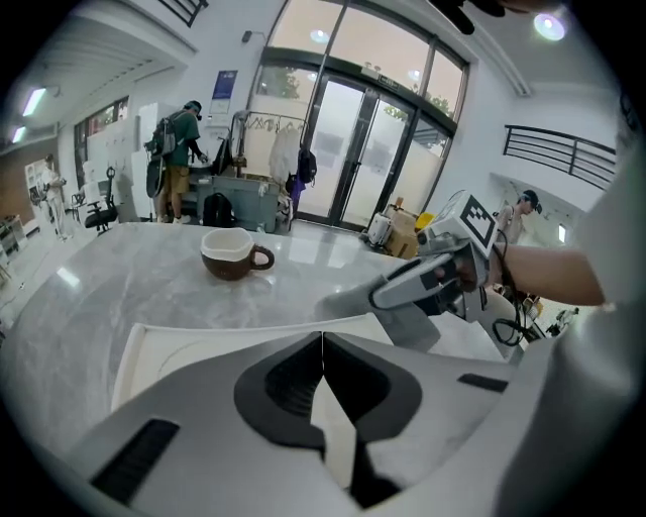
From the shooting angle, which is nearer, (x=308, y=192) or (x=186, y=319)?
(x=186, y=319)

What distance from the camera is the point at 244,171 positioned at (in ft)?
6.936

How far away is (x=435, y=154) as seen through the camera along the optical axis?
2.224m

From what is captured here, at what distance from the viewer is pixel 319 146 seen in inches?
83.07

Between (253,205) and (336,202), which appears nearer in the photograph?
(253,205)

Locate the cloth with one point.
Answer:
(338, 302)

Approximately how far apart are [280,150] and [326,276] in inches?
88.03

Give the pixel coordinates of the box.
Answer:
(182,339)

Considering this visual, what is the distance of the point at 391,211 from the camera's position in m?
2.354

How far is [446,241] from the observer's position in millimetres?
145

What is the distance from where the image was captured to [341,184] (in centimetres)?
246.1

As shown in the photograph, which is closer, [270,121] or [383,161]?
[270,121]

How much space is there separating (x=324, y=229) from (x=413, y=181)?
78.21 inches

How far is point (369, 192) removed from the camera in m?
2.574

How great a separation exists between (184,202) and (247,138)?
1386mm

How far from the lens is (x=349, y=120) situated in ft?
6.207

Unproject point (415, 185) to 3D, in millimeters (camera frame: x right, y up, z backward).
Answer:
(1841, 1479, -2548)

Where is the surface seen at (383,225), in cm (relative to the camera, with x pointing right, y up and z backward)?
(96.7, 54.9, -227.1)

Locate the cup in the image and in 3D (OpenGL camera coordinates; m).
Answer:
(231, 252), at (-0.148, 0.013, -0.232)

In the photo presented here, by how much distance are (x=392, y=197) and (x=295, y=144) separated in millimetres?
1969
